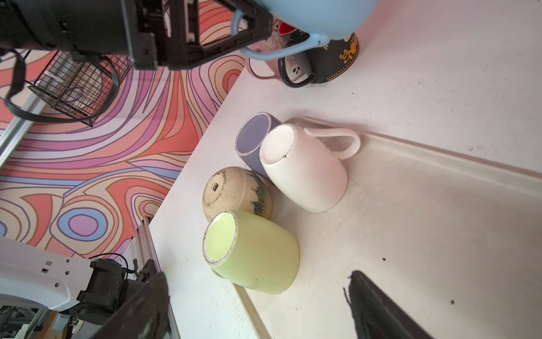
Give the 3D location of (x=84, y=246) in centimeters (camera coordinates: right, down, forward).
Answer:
(-56.9, 22.0, 60.0)

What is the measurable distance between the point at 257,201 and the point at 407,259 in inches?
7.08

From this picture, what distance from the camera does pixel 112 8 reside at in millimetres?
115

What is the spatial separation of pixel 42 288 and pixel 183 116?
1.701 feet

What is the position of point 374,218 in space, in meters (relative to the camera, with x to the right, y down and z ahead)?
(0.113, 0.051, 0.243)

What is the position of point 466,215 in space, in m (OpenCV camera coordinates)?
(0.170, 0.037, 0.200)

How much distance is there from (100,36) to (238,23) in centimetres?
9.6

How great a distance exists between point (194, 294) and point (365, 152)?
359 millimetres

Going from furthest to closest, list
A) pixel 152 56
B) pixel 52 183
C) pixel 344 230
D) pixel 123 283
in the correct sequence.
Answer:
pixel 52 183
pixel 123 283
pixel 344 230
pixel 152 56

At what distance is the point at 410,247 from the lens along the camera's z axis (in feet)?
0.698

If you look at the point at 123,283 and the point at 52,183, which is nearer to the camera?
the point at 123,283

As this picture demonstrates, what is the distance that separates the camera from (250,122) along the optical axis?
1.102 ft

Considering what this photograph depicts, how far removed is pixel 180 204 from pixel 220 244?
1.268ft

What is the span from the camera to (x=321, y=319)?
232 mm

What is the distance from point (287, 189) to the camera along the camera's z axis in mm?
254

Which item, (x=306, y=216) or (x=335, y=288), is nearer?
(x=335, y=288)

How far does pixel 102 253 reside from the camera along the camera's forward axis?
634 mm

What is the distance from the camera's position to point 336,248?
0.835 ft

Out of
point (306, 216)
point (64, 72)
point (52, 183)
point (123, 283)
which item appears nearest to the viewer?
point (306, 216)

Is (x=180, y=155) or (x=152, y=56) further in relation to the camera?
(x=180, y=155)

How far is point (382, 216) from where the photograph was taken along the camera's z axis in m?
0.240

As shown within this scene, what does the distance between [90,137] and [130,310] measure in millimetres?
681

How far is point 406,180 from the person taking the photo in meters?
0.240
